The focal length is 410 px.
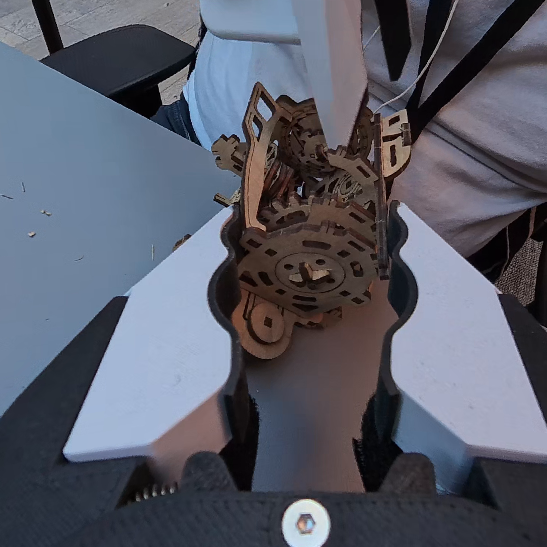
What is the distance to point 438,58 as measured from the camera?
0.774 feet

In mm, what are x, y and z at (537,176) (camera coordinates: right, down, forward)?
(187, -69, 260)

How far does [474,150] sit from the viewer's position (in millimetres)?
262

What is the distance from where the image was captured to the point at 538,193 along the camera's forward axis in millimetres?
283

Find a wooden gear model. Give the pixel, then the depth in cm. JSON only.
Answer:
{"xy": [306, 262], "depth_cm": 13.0}

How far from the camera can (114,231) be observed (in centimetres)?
20.1

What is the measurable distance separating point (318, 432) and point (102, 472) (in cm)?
11.1

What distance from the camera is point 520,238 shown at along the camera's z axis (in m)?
0.45

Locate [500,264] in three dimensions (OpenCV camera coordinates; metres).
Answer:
(0.282, -0.012, 0.469)

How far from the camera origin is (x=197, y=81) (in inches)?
14.18

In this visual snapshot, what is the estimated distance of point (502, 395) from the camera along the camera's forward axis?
0.221ft

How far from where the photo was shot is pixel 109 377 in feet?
0.26
